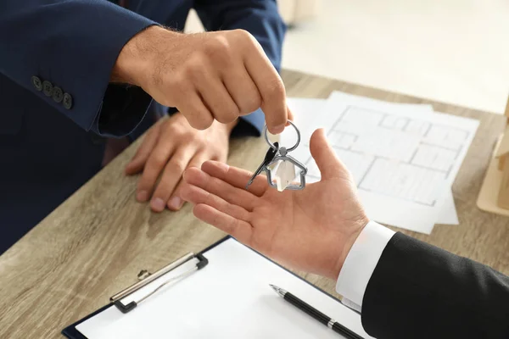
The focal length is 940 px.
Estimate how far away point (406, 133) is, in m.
1.13
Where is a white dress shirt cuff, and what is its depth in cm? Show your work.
Pixel: (361, 263)
Endpoints: (344, 303), (378, 224)
Apparent size = sqrt((378 - 344)^2 + (303 - 224)^2) = 86 px
Physical size: about 8.0 cm
Distance = focal length * physical size / apparent size = 940 * 8.0 / 86 = 87.4 cm
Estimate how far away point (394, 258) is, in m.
0.85
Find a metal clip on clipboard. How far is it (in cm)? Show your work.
Pixel: (153, 277)
Endpoints: (114, 304), (203, 256)
Apparent size = sqrt((203 - 114)^2 + (304 - 256)^2) = 101 px
Physical size: about 9.5 cm
Distance = focal length * physical size / apparent size = 940 * 9.5 / 101 = 88.4 cm
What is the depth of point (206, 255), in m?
0.92
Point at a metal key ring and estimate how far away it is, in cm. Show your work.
Pixel: (274, 147)
Endpoints: (263, 136), (299, 138)
Apparent size = sqrt((299 - 263)^2 + (138 - 136)^2) = 36 px
Physical size: about 3.6 cm
Distance = focal length * physical size / apparent size = 940 * 3.6 / 36 = 94.0 cm
